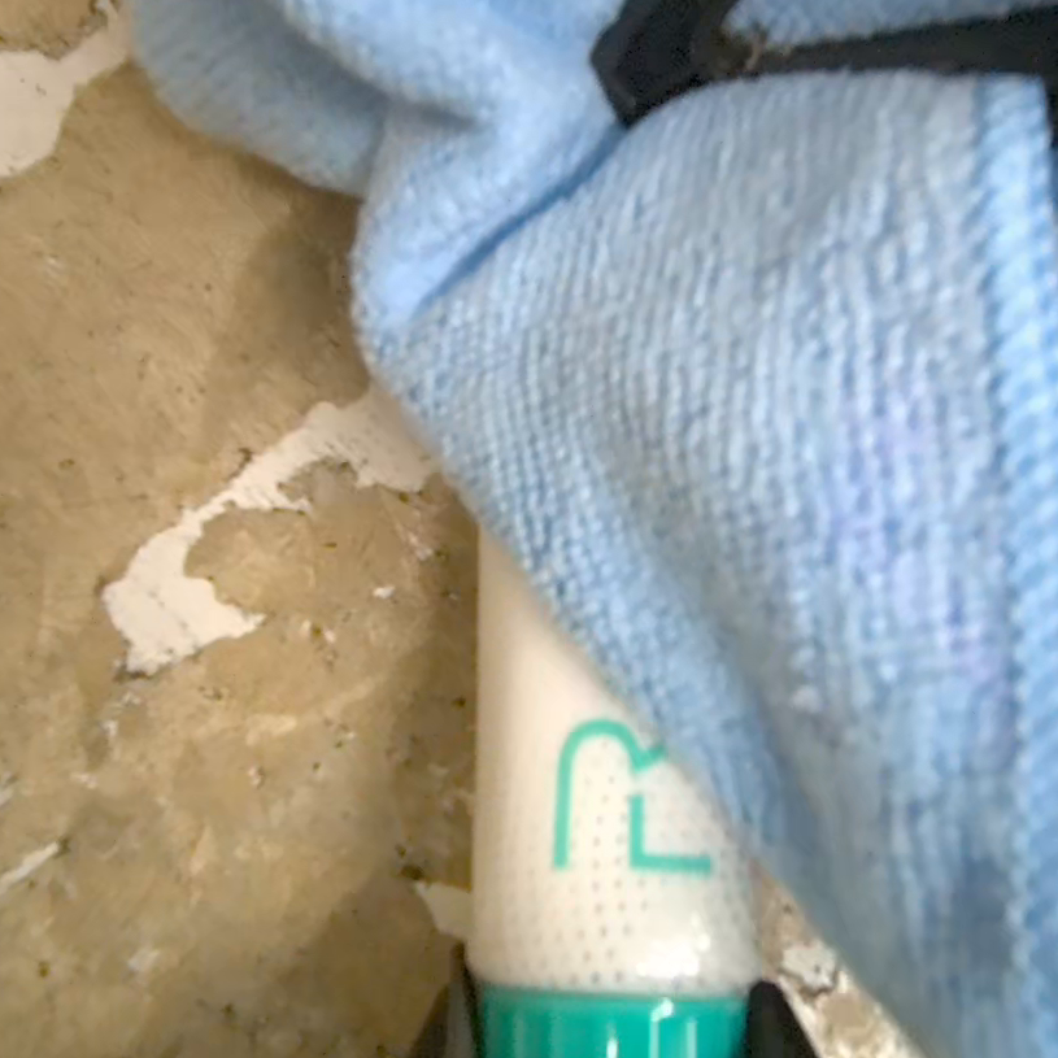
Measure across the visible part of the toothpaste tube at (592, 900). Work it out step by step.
Physical span ~ 2.7 cm
Endpoints: (471, 898), (753, 904)
Apparent span = sqrt((753 - 471)**2 + (904 - 898)**2) = 282 px
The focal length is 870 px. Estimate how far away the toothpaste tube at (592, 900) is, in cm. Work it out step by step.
Depth = focal length * physical span / apparent span = 870 * 2.7 / 282 = 8.3 cm
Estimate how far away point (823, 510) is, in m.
0.067
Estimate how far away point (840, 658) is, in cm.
6.6
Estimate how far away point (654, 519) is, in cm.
7.8
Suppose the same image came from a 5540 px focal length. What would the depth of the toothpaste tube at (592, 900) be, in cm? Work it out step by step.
Depth = focal length * physical span / apparent span = 5540 * 2.7 / 282 = 53.0 cm
